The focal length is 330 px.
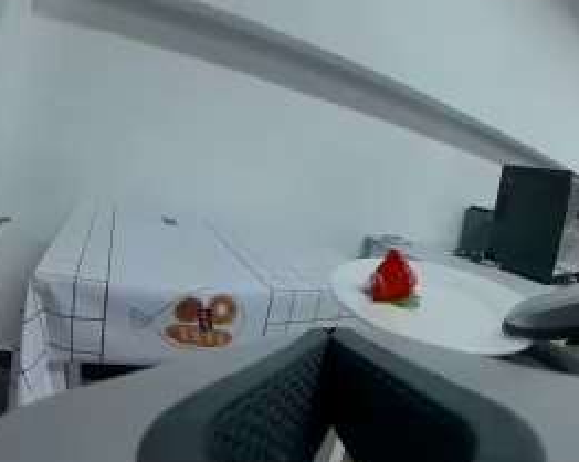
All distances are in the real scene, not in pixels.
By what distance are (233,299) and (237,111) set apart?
82.0cm

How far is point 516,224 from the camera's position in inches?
50.78

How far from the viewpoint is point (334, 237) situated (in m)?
1.513

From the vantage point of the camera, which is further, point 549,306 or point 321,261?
point 321,261

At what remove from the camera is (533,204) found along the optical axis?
121.4 cm

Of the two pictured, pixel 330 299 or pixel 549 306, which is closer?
pixel 549 306

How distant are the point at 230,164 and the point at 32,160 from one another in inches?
27.33

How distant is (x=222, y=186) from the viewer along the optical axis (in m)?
1.253

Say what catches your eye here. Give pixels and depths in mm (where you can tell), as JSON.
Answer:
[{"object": "table", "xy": [129, 266], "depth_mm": 613}, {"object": "plate", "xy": [460, 301]}]

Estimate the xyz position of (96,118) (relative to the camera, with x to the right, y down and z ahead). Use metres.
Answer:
(-0.662, -0.357, 1.022)

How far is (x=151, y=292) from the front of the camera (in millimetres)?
562

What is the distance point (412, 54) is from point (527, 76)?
1.119 m

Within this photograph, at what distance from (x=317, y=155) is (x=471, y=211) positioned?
1.091 m

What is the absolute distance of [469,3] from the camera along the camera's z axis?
54.29 inches

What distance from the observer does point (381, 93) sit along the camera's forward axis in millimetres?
1436

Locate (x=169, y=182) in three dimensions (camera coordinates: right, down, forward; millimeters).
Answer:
(-433, -166, 1171)

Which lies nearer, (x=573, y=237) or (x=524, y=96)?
(x=573, y=237)

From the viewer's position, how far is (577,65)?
204.4cm
